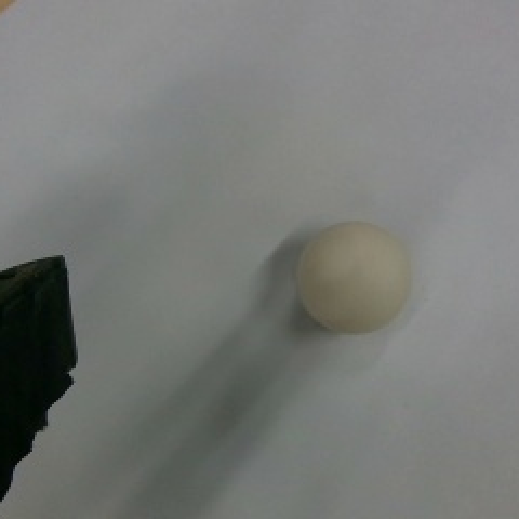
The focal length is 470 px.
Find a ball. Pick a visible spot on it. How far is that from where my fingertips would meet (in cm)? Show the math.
Where the fingertips would meet: at (299, 290), depth ≈ 11.4 cm
Ball: at (353, 277), depth ≈ 15.1 cm
Forward = object depth - fingertip depth = 15.1 - 11.4 = 3.7 cm
Right of the fingertips ≈ 2.1 cm
Down from the fingertips ≈ -0.2 cm
Total distance = √(forward² + right² + down²) = √(3.7² + 2.1² + (-0.2)²) = 4.3 cm
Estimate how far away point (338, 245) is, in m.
0.154
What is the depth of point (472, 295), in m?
0.188
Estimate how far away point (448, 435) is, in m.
0.177
